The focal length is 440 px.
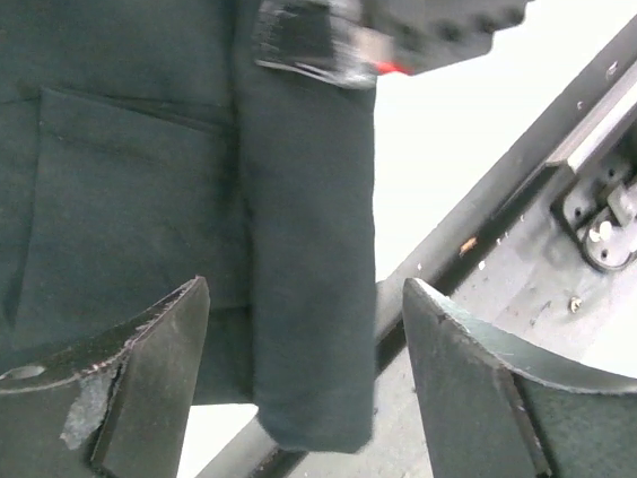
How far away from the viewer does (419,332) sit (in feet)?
0.430

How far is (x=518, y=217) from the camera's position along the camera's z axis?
300mm

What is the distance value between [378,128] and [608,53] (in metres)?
0.199

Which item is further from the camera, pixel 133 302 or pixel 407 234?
pixel 407 234

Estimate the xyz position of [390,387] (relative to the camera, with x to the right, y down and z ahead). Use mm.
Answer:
(44, 92, 275)

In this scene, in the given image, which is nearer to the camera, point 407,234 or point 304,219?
point 304,219

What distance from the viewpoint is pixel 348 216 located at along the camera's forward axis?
0.212 meters

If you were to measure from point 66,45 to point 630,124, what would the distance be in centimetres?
35.6

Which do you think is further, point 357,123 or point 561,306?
point 561,306

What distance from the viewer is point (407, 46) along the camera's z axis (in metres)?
0.128

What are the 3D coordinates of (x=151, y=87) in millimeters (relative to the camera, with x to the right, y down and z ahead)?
(-78, -71, 204)

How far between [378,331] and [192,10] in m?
0.206

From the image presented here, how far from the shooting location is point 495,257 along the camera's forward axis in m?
0.294

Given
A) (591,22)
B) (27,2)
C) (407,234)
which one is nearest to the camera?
(27,2)

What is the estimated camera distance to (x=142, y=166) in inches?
8.07

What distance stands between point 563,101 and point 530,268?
0.121m

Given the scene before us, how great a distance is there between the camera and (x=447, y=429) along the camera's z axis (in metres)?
0.105

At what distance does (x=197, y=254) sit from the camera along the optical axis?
0.711ft

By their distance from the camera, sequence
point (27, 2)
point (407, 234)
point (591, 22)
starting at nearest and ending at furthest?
1. point (27, 2)
2. point (407, 234)
3. point (591, 22)

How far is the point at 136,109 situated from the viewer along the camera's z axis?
20.3 centimetres

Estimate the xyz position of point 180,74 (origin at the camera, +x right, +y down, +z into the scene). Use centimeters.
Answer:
(-6.6, -7.8, 20.7)

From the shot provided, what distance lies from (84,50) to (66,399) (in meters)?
0.181

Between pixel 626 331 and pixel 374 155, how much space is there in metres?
0.262
